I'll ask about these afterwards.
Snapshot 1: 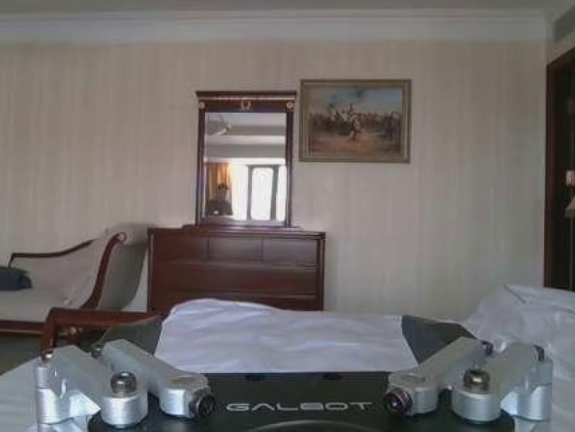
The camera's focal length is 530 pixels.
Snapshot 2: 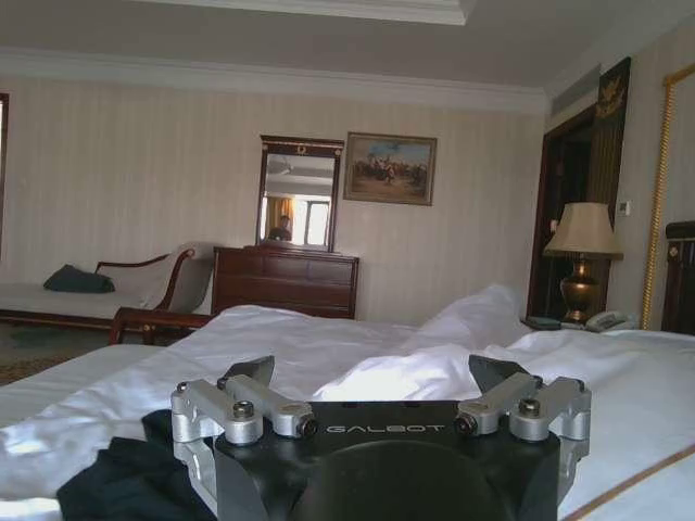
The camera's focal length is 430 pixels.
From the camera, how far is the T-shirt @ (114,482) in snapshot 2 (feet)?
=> That's 1.5 ft.
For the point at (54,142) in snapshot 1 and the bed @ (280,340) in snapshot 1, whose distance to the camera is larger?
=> That would be the point at (54,142) in snapshot 1.
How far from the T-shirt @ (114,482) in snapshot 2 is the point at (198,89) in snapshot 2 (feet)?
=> Estimated: 12.4 ft.
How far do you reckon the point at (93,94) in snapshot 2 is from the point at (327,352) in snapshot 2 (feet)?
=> ~12.0 ft
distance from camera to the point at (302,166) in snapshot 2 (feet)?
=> 11.9 ft, roughly.
